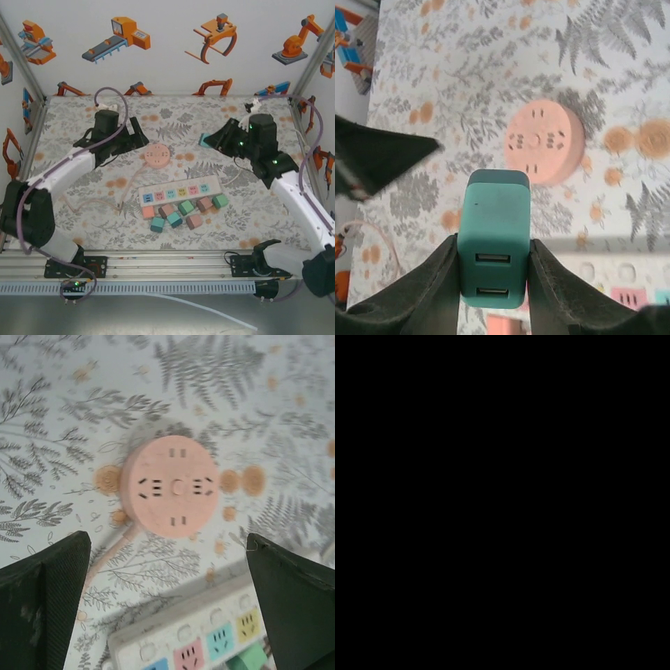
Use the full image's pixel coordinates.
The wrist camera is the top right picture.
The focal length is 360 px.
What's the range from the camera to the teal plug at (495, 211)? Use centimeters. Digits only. 13
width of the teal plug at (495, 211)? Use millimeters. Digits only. 26
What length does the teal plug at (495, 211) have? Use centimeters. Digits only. 6
